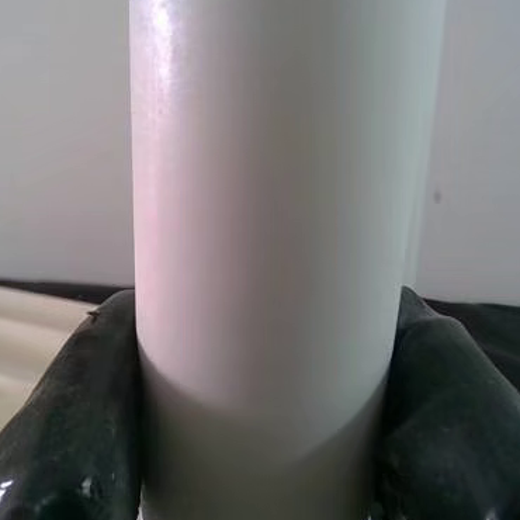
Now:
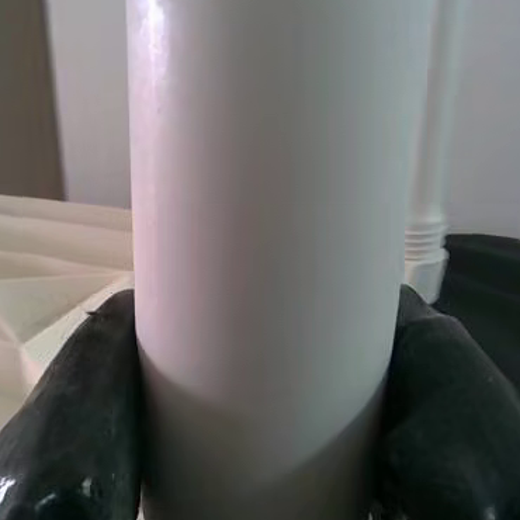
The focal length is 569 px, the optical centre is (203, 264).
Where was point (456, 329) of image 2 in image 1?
on the gripper
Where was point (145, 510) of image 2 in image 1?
on the gripper
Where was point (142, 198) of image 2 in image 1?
on the gripper
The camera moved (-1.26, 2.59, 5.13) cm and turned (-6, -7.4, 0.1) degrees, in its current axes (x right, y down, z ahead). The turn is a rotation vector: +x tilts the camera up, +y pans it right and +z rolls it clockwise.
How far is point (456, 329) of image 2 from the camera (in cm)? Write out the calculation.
In image 1: it moves with the camera, so can't triangulate
Estimated depth ≈ 7.3 cm
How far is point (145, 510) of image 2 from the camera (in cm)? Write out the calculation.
In image 1: it moves with the camera, so can't triangulate
Estimated depth ≈ 8.0 cm
